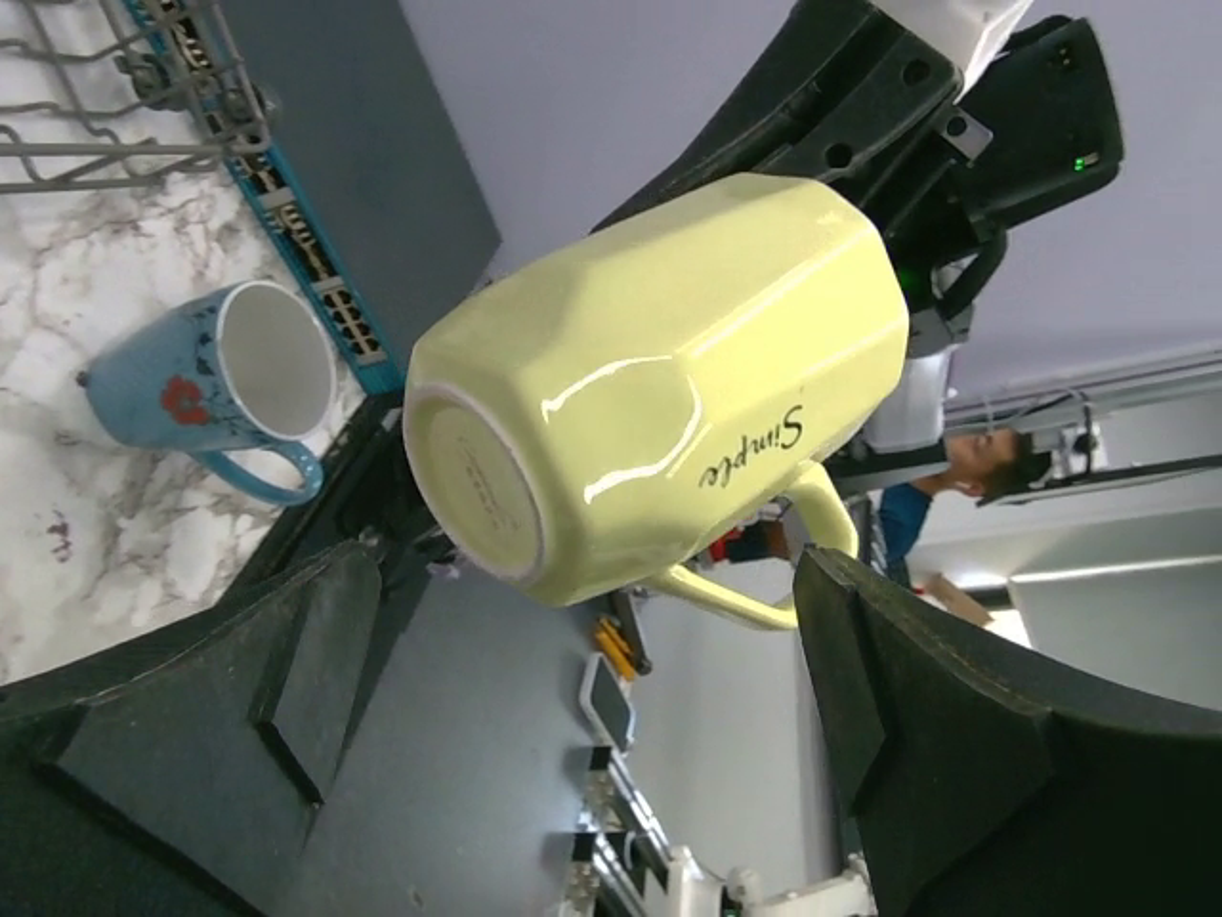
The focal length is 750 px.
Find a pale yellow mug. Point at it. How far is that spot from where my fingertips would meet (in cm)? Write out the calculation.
Where the fingertips would meet: pixel (583, 562), depth ≈ 14.9 cm
Pale yellow mug: pixel (663, 377), depth ≈ 14.5 cm
Ahead = object depth - fingertip depth = 14.5 - 14.9 = -0.4 cm
Right of the fingertips ≈ 1.6 cm
Down from the fingertips ≈ -3.6 cm
Total distance = √(ahead² + right² + down²) = √((-0.4)² + 1.6² + (-3.6)²) = 4.0 cm
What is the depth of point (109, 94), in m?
0.43
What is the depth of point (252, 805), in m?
0.10
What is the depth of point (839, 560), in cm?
13.1
